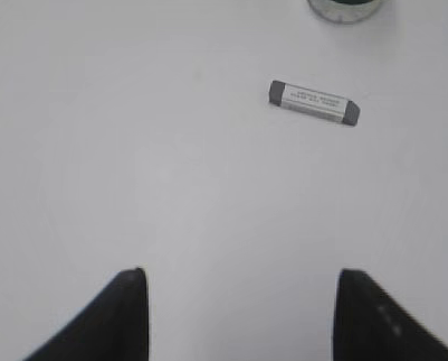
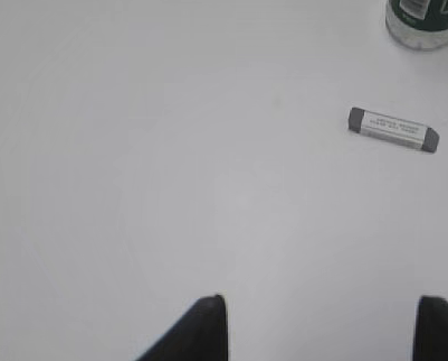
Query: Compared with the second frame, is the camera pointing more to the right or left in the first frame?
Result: Right
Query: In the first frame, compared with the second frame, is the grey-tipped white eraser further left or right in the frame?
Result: Left
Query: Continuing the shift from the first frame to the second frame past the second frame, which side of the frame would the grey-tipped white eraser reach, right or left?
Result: Right
